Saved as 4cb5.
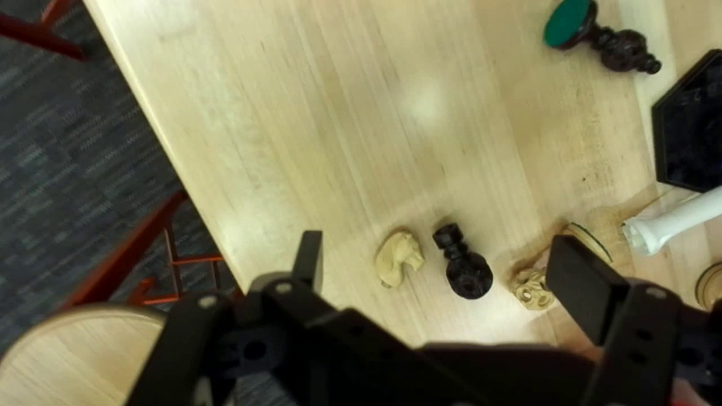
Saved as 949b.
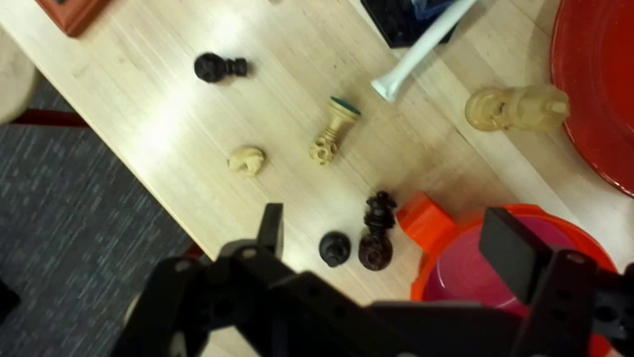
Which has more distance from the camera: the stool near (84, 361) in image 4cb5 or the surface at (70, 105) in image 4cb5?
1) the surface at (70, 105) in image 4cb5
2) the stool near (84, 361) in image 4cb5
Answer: 1)
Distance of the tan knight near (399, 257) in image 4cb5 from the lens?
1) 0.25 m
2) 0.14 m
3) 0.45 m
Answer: 1)
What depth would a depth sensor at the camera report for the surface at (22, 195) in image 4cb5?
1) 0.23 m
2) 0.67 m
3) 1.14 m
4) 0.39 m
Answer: 3)
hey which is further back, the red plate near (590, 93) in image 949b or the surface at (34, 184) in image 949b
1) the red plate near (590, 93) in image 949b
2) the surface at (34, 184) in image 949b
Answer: 2)
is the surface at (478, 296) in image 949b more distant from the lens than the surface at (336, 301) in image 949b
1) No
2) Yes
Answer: 2)
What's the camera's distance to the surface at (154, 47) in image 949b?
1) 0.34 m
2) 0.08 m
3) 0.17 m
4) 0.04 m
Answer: 1)
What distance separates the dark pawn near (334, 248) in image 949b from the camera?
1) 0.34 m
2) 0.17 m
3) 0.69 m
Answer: 1)
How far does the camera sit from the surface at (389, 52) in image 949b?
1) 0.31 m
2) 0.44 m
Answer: 1)
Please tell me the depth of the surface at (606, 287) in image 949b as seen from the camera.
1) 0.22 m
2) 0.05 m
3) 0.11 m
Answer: 3)
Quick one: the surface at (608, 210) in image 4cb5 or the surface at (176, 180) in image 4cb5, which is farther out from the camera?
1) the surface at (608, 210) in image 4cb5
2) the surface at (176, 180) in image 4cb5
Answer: 2)
